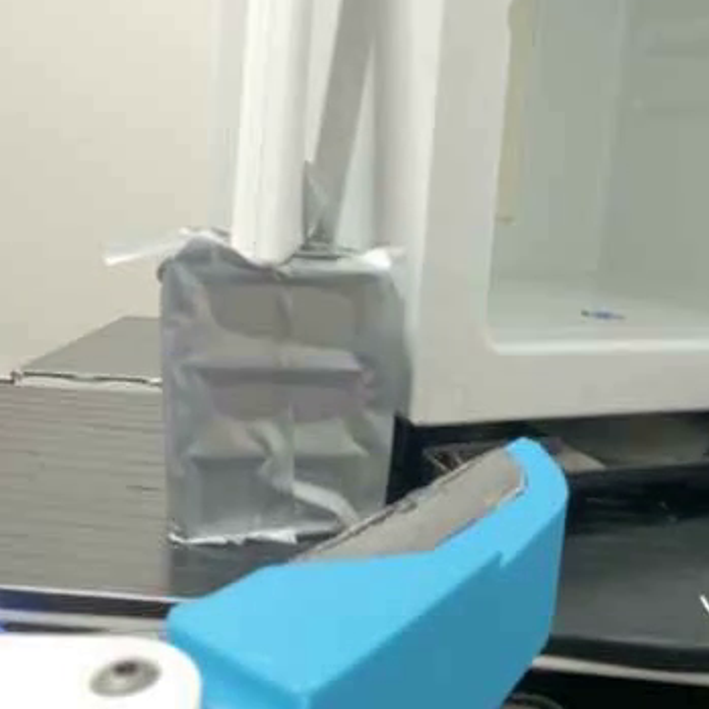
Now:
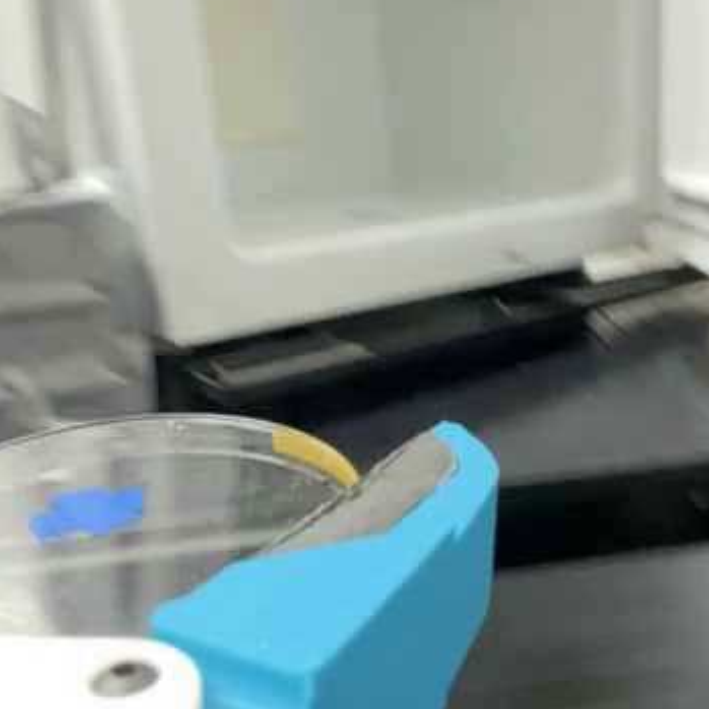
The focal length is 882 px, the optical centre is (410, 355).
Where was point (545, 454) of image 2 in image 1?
out of view
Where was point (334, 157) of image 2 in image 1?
[548, 243]
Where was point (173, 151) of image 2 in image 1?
[452, 236]
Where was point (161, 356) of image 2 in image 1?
[400, 434]
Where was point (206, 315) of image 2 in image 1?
[446, 398]
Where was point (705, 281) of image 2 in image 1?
out of view
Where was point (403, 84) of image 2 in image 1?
[634, 183]
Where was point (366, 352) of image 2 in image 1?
[591, 463]
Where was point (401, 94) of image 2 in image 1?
[630, 193]
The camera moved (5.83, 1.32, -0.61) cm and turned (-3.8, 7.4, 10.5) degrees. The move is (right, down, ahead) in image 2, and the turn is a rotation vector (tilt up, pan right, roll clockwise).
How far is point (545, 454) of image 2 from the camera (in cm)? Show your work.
Same point in image 1: out of view, so can't triangulate
Depth by eye ~ 34.2 cm
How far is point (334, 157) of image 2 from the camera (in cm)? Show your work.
Same point in image 1: (548, 243)
Lens distortion: small
With the camera's turn undone = (548, 243) rotated by (3.8, -7.4, -10.5) degrees = (406, 172)
Parallax in x = 406 - 334 = 72 px
Pixels from centre = 406 - 410 = -4 px
Depth = (focal length * move right - pixels from centre * move ahead) / parallax = (882 * 5.83 - (-4) * (-0.61)) / 72 = (5142.06 - 2.44) / 72 = 5139.62 / 72 = 71.4 cm
